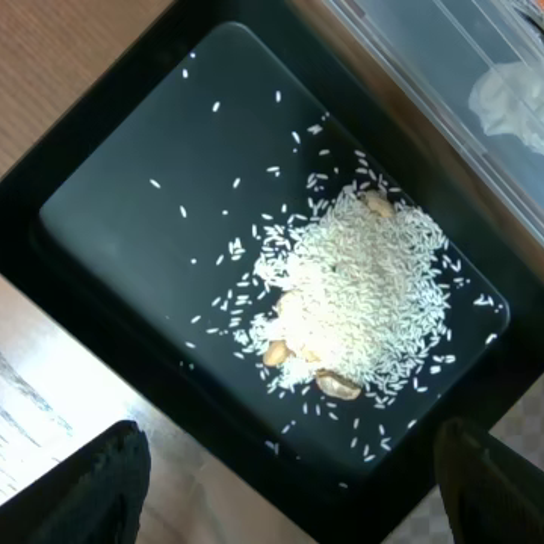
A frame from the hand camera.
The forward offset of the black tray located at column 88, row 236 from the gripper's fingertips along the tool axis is 0.181 meters.
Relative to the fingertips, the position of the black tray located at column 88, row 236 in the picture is higher.
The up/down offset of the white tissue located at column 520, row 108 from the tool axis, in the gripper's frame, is 0.039 meters up.
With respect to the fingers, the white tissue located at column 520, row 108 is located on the right.
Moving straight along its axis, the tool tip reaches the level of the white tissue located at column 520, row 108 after 0.180 meters.
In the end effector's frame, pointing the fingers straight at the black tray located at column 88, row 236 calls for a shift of 0.110 meters left and 0.029 meters down.
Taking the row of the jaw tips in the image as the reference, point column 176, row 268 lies above it.
